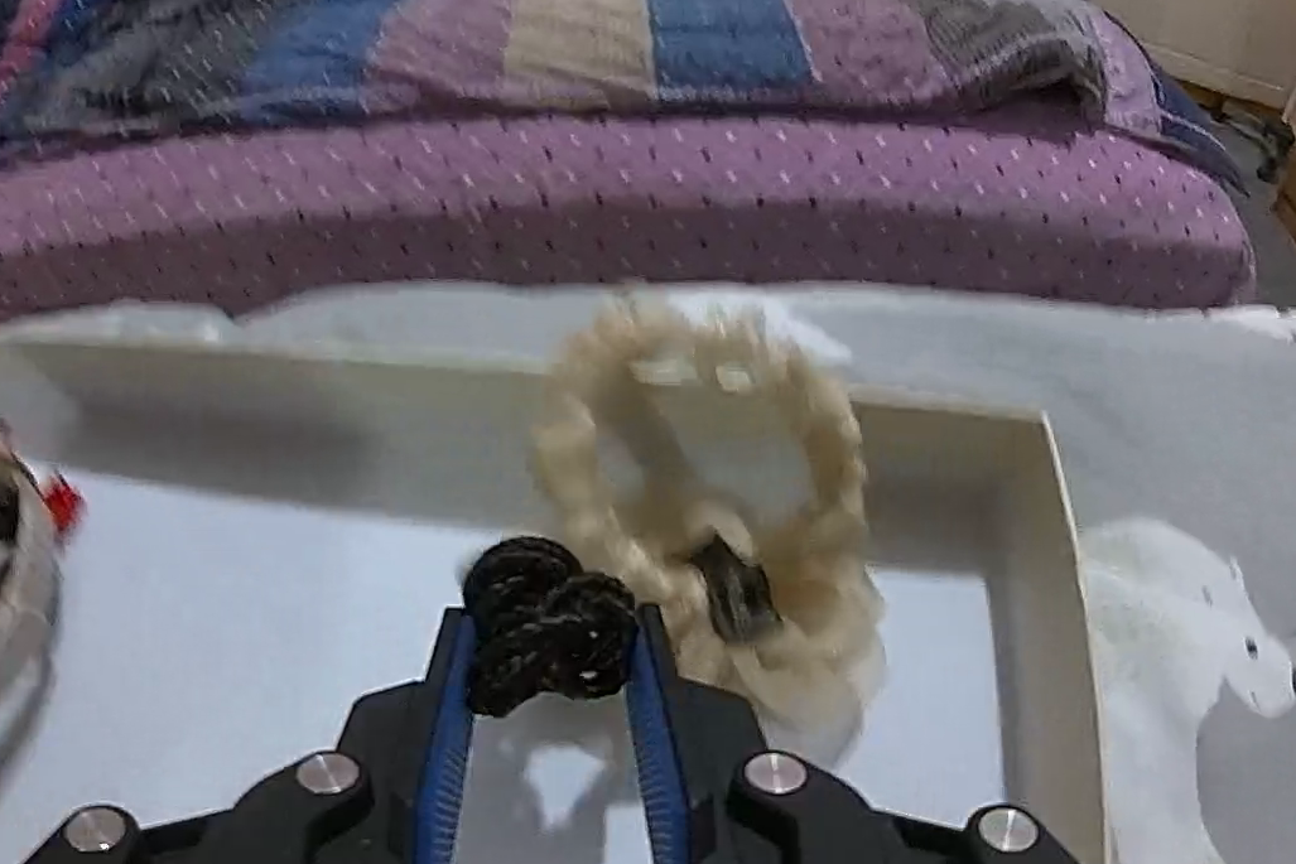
Turn this picture upside down. Is the cream ruffled scrunchie at pixel (813, 669) then on the right or left of the black scrunchie at pixel (554, 623)?
Answer:
Left.
If I put my fingers on the left side of the black scrunchie at pixel (554, 623), from the camera's view, are they between the black scrunchie at pixel (554, 623) and the cream ruffled scrunchie at pixel (813, 669)?
Answer:
No.
